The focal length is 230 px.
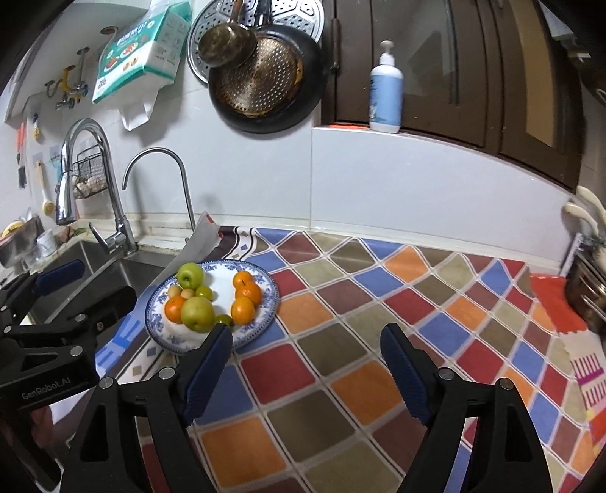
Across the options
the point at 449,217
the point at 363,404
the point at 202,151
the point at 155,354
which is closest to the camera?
the point at 363,404

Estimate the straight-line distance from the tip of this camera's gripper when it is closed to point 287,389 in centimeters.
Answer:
15.1

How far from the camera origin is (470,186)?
1.173 ft

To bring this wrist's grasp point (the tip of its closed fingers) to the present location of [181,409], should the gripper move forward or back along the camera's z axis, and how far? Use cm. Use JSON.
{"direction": "back", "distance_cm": 7.2}

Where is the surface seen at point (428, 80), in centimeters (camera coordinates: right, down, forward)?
(25.4, -37.5, 32.5)

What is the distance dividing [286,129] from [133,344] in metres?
0.451

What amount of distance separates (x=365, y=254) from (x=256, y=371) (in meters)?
0.296

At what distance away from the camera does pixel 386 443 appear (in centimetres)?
17.2

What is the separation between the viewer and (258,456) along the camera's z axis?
163 millimetres

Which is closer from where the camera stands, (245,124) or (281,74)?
(281,74)

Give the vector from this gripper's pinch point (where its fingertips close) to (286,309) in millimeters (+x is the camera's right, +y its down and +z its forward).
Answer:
(-31, 36, 213)

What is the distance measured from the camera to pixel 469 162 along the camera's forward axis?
33.4 cm

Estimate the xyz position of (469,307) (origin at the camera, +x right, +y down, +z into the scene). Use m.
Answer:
(0.288, 0.082, 0.333)

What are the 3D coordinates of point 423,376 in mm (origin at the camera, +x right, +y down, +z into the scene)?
(43, 43, 71)

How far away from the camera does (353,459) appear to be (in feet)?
0.528

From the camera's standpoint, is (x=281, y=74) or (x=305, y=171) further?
(x=305, y=171)

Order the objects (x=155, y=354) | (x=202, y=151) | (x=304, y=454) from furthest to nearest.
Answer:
(x=202, y=151) > (x=155, y=354) > (x=304, y=454)

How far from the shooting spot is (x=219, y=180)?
1.539 feet

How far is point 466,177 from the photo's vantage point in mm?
353

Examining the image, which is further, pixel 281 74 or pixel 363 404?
pixel 281 74

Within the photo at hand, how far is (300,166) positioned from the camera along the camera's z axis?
420mm

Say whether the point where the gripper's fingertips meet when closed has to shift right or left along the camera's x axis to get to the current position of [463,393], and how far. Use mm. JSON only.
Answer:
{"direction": "right", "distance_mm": 53}

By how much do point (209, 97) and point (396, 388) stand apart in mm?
591

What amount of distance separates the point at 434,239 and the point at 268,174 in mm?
364

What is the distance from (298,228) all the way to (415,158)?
0.271 meters

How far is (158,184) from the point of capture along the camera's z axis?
0.504m

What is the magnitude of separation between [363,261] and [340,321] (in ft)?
0.531
